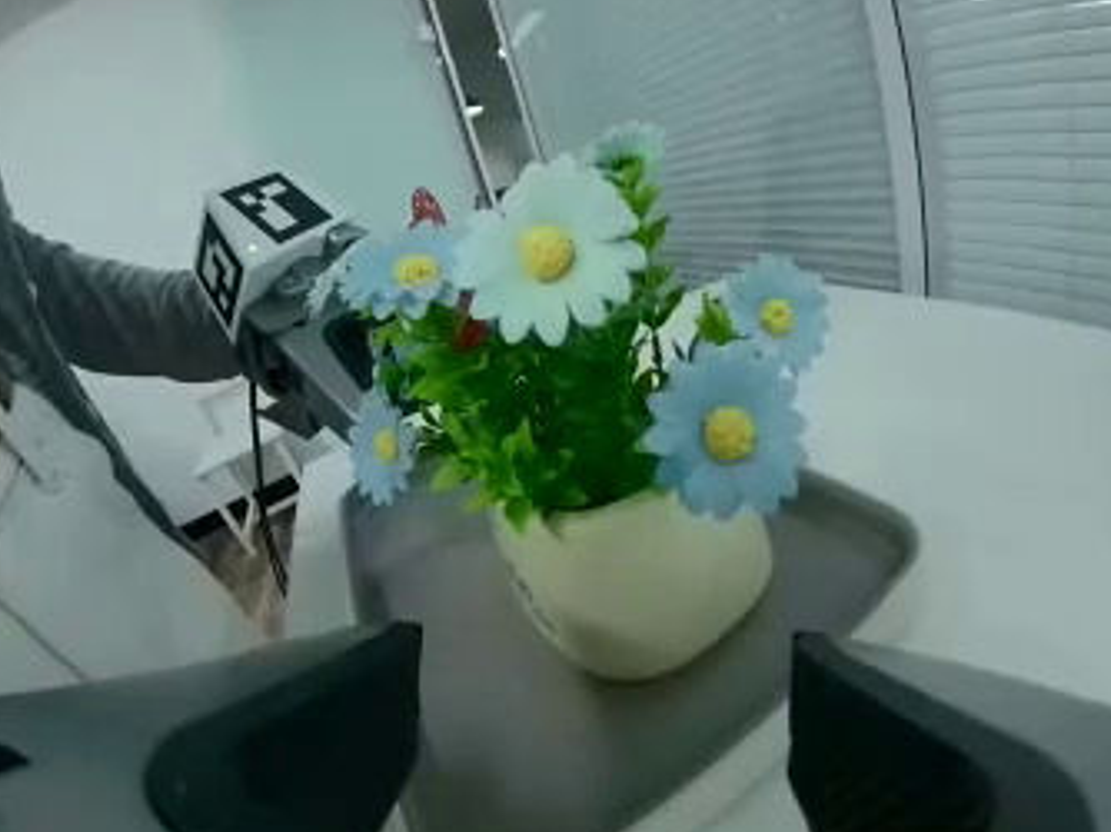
(1) Does the flower at (726, 427) measure less than 1.5 centimetres from side to side? Answer yes or no.
Solution: No
(2) Distance of the blue daisy at (380, 437) relative to the tray at (540, 757) (cm)?
Solution: 12.9 centimetres
(3) What's the range from the camera to the flower at (726, 427) (cm)?
Solution: 10.6 centimetres
